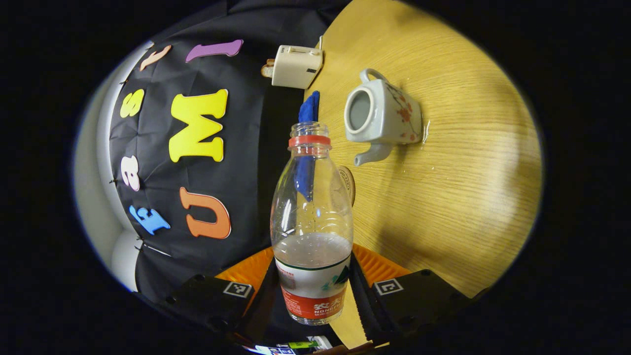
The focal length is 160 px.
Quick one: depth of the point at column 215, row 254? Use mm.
624 millimeters
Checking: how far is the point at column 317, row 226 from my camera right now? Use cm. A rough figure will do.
9 centimeters
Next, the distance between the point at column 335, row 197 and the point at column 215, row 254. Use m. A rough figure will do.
0.86 meters
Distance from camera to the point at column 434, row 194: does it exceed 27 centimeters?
no
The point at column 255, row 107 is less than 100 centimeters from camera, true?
yes
